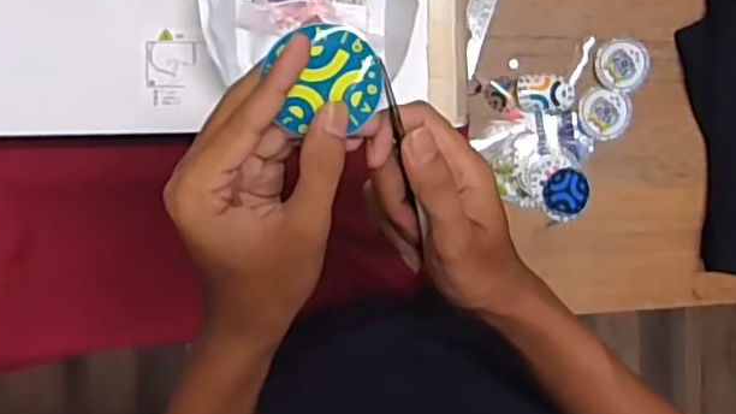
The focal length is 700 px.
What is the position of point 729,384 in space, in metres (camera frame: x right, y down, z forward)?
(0.856, 0.420, 1.607)

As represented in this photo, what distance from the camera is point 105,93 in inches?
22.90

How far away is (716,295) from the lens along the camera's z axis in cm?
77.9

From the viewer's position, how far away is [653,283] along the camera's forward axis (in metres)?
0.767

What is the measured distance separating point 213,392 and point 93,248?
0.390 metres

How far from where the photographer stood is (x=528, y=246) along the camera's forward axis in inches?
30.22

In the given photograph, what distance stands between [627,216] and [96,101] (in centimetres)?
54.0

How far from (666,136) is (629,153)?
4.9 cm

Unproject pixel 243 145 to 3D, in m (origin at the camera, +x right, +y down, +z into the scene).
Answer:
(-0.056, -0.029, 0.333)

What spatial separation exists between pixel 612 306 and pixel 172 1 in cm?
54.5

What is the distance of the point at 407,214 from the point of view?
386 mm

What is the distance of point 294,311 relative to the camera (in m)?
0.367

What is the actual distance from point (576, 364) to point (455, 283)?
0.344 ft

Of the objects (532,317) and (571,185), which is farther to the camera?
(571,185)

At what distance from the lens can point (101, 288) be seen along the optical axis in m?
0.727

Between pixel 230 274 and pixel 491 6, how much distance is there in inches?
19.74

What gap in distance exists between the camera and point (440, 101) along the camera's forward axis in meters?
0.588

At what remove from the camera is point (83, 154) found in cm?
69.8

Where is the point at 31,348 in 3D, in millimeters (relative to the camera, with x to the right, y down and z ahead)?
(-316, 132, 734)
